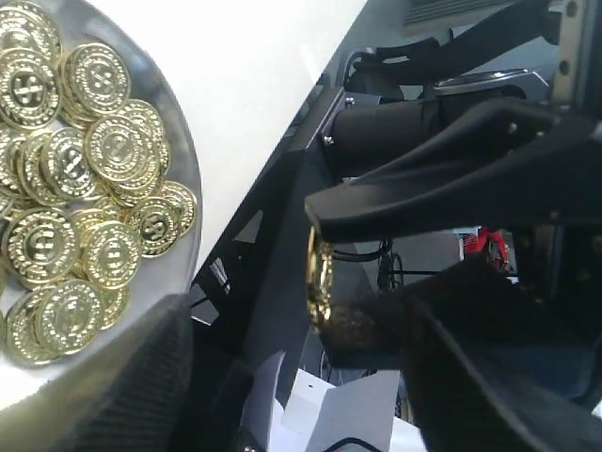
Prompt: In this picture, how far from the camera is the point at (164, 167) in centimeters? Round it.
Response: 27 centimetres

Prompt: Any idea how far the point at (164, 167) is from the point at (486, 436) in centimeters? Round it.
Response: 23 centimetres

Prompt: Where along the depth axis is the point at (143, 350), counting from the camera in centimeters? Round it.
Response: 9 centimetres

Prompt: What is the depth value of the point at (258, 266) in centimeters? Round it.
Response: 44 centimetres

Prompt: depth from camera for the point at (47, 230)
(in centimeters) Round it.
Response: 21 centimetres

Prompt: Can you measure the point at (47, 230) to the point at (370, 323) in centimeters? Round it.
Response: 15 centimetres

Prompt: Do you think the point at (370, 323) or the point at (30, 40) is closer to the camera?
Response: The point at (370, 323)

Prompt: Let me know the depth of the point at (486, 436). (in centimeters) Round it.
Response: 7 centimetres

